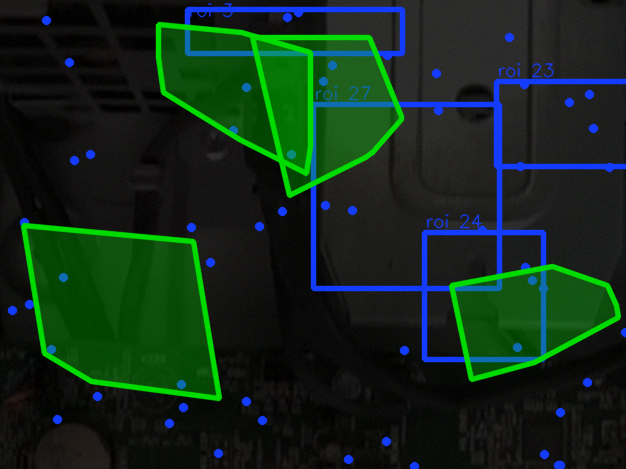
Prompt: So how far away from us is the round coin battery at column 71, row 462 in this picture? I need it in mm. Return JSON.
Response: {"answer_mm": 191}

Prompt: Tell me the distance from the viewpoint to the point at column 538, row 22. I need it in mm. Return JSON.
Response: {"answer_mm": 132}

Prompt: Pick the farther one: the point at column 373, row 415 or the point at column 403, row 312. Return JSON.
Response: {"answer": "point at column 373, row 415"}

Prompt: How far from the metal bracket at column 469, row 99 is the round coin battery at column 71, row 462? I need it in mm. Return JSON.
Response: {"answer_mm": 132}

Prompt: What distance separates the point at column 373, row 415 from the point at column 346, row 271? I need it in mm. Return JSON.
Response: {"answer_mm": 91}

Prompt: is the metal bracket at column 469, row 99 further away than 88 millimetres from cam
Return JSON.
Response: {"answer": true}

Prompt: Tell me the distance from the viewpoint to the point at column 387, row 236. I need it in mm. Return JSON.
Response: {"answer_mm": 127}

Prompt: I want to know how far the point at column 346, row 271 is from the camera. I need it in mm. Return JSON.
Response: {"answer_mm": 126}

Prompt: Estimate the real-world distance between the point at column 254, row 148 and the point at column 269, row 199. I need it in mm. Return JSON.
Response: {"answer_mm": 12}

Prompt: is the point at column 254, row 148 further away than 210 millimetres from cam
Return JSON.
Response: {"answer": false}

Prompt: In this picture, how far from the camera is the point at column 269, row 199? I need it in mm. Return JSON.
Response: {"answer_mm": 139}

